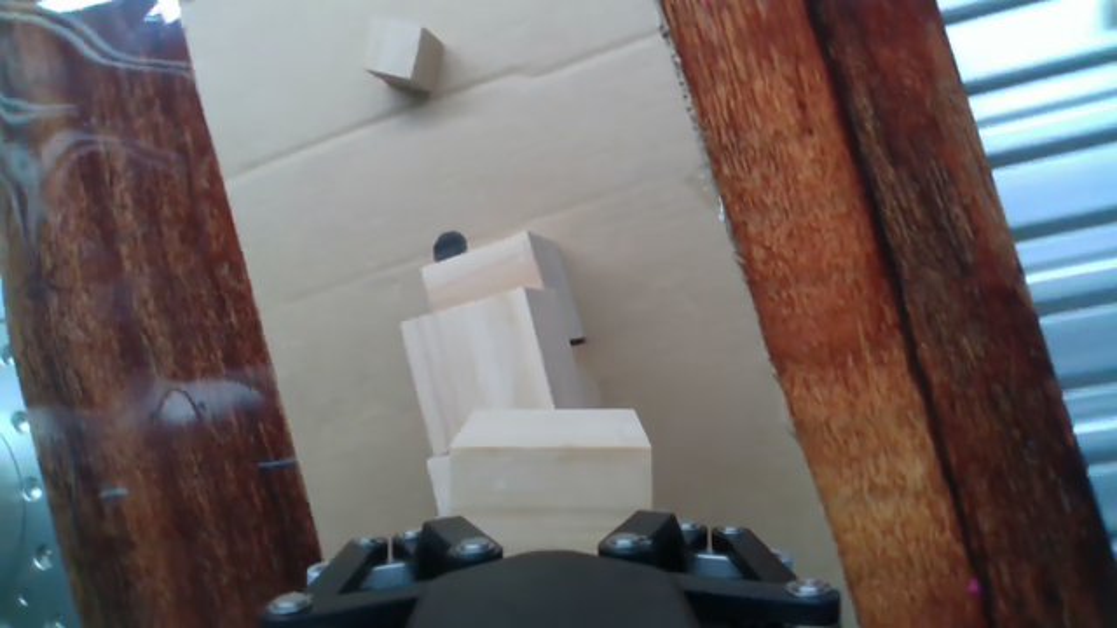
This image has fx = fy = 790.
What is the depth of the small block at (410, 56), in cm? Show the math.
True size ≈ 4.1 cm
Opposite edges: (369, 47), (441, 63)
Size in the image = sqrt((441 - 369)^2 + (63 - 47)^2) = 74 px
Depth = focal length * true size / size in the image = 790 * 4.1 / 74 = 43.8 cm
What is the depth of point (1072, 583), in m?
0.398
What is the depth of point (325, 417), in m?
0.485
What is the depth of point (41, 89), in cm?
53.8
